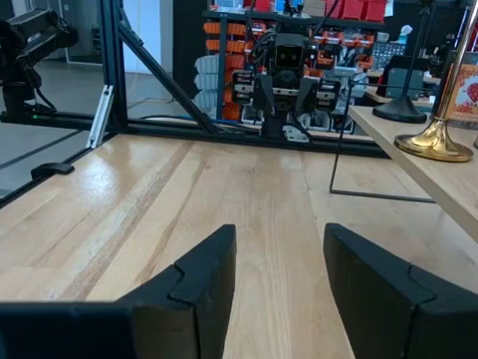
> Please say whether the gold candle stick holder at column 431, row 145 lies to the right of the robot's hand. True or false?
true
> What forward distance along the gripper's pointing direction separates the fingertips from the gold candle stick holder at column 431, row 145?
About 18.2 centimetres, forward only.
